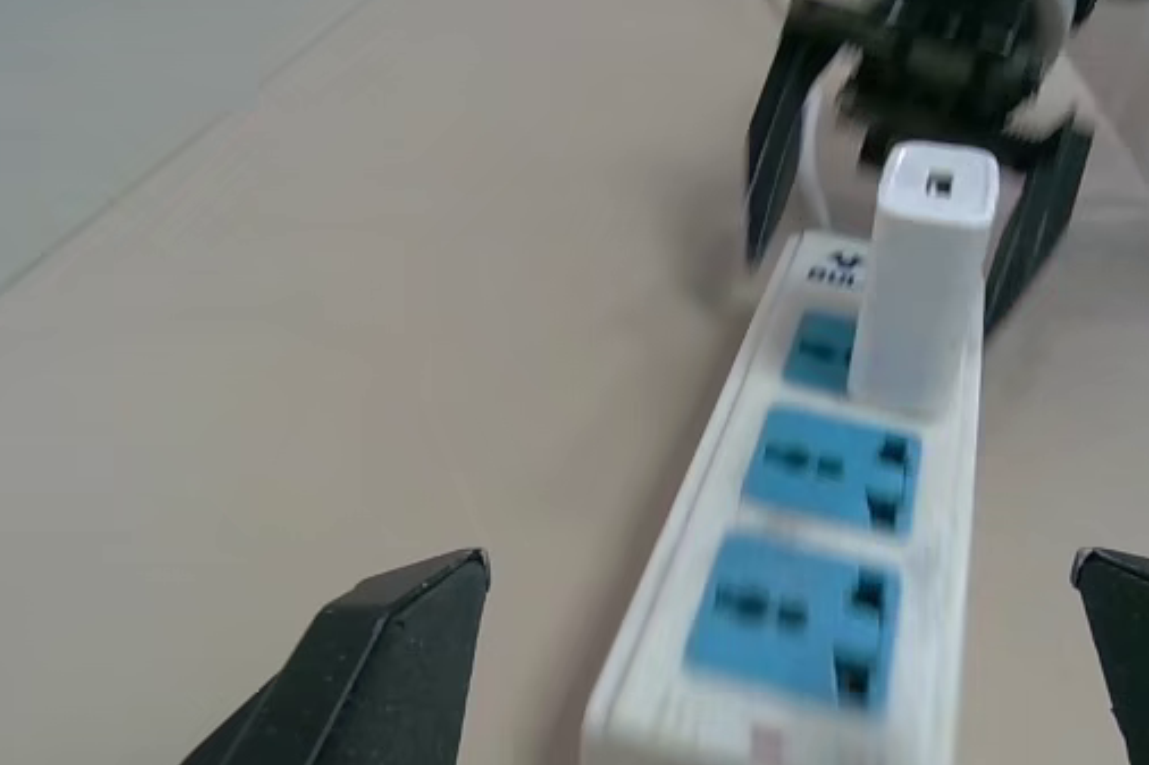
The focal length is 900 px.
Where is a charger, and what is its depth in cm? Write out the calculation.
Location: (923, 273)
Endpoints: (906, 410), (947, 145)
Size in the image = √((947 - 906)² + (410 - 145)²) = 268 px
Real size ≈ 5.5 cm
Depth = focal length × real size / size in the image = 900 × 5.5 / 268 = 18.5 cm
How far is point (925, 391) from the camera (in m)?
0.19
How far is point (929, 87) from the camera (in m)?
0.26
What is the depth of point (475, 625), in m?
0.10
